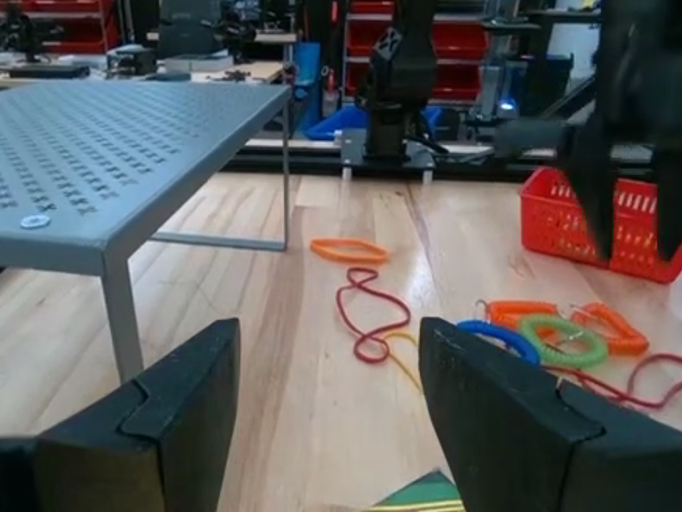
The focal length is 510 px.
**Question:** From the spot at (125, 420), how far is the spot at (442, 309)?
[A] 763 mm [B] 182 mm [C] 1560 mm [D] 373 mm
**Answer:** [D]

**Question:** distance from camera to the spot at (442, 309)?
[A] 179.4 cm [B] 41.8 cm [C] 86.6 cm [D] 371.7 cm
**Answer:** [B]

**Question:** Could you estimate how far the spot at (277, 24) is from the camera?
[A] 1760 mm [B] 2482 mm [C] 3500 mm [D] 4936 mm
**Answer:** [C]

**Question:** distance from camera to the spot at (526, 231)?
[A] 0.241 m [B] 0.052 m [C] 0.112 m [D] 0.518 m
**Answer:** [D]

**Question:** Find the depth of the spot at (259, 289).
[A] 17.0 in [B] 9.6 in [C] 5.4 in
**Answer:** [A]

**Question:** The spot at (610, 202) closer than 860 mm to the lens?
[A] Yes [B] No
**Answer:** [A]

